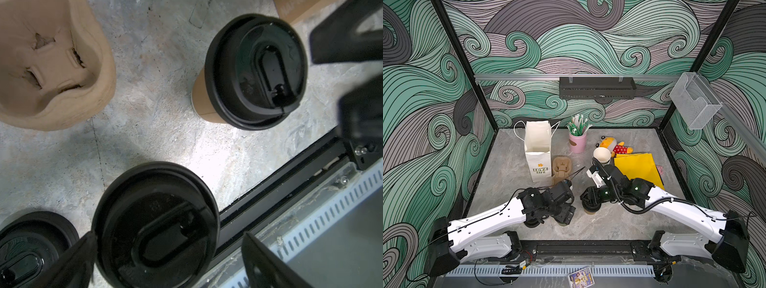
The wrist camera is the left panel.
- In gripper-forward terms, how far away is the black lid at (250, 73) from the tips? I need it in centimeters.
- ~6.9 cm.
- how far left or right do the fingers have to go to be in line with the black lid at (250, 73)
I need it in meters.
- 0.062 m right.
